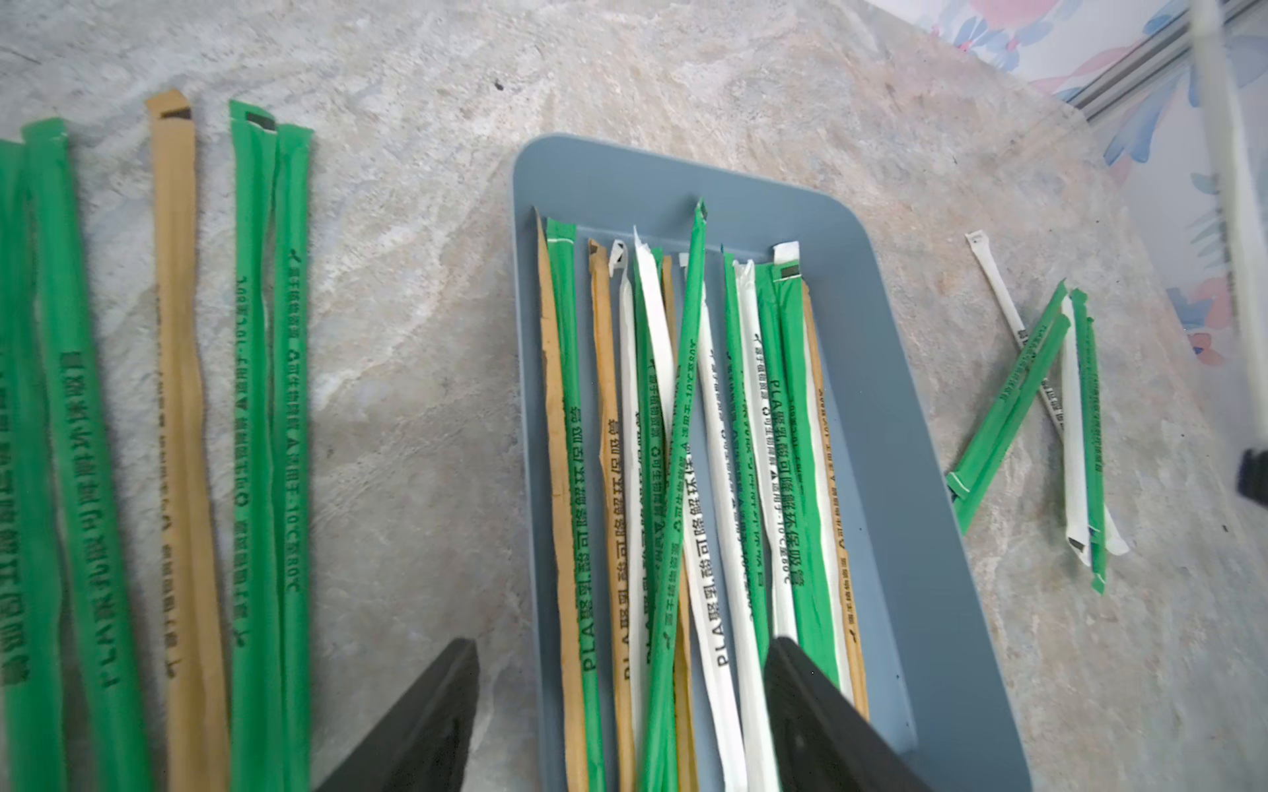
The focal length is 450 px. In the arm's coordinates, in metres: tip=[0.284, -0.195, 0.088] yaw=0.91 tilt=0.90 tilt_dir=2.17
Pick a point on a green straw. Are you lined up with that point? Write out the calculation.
Green straw: pixel (107, 579)
Going straight down, the gripper lands at: (558, 628)
Gap right in the picture ≈ -0.125 m
Gap up in the picture ≈ 0.016 m
Picture right, in the arm's axes = (cos(yaw), sin(yaw)) = (cos(0.91), sin(0.91)) = (0.614, 0.790)
Picture up, in the arm's axes = (-sin(yaw), cos(yaw)) = (-0.790, 0.614)
Move = gap right · picture right + gap up · picture up = -0.125 · (0.614, 0.790) + 0.016 · (-0.790, 0.614) = (-0.089, -0.089) m
New position = tip + move = (0.284, -0.195) + (-0.089, -0.089) = (0.195, -0.284) m
Distance to move = √((-0.089)² + (-0.089)²) = 0.126 m
Lined up (within 0.02 m)? 0.126 ≥ 0.02, so no
